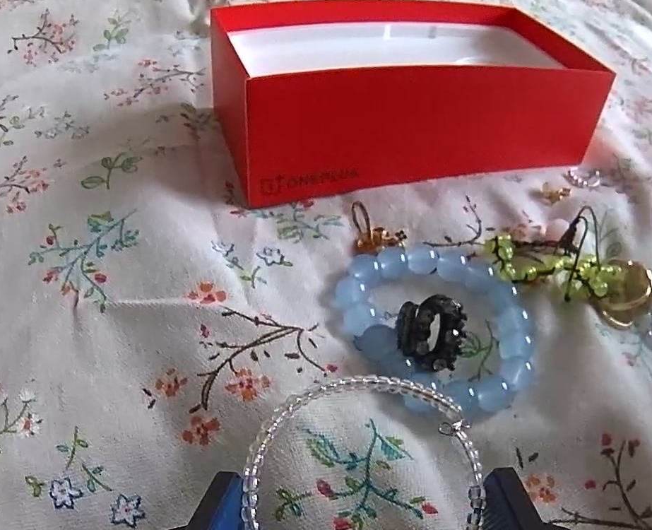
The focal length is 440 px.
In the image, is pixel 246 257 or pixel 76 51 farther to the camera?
pixel 76 51

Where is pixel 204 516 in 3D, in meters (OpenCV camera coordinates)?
(-0.024, 0.048, 0.089)

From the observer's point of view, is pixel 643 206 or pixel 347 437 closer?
pixel 347 437

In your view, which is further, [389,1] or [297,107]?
[389,1]

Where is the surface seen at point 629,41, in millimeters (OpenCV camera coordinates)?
(288, -233, 413)

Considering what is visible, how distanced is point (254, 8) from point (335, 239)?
139 mm

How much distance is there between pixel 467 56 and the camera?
0.256 m

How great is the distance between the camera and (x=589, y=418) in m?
0.144

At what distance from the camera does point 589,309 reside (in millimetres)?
179

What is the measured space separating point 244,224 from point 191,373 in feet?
0.236

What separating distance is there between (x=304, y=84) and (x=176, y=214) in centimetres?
7.2

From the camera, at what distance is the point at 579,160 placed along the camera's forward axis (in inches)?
10.01

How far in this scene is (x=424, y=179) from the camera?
23.5 cm

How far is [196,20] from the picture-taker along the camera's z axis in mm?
353

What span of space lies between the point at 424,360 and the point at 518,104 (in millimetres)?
136

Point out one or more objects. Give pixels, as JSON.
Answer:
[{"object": "clear bead bangle", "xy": [364, 496]}]

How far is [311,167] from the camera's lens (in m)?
0.214

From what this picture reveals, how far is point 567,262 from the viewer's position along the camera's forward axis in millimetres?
188
